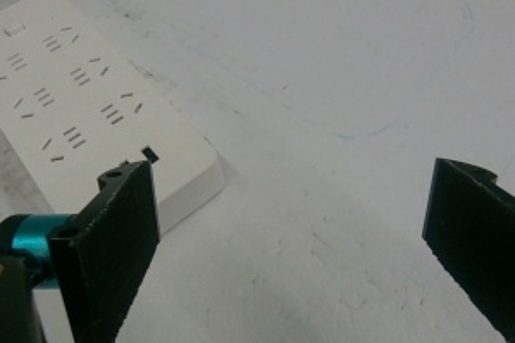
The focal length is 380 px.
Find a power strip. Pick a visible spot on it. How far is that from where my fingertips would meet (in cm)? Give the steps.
Where the fingertips would meet: pixel (290, 224), depth ≈ 11.2 cm
Power strip: pixel (85, 119), depth ≈ 22.0 cm
Forward = object depth − fingertip depth = 22.0 − 11.2 = 10.8 cm
Right of the fingertips ≈ -11.3 cm
Down from the fingertips ≈ -5.6 cm
Straight-line distance = √(forward² + right² + down²) = √(10.8² + (-11.3)² + (-5.6)²) = 16.6 cm
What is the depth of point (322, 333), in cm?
18.6
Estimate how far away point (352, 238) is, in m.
0.209
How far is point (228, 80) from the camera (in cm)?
26.9
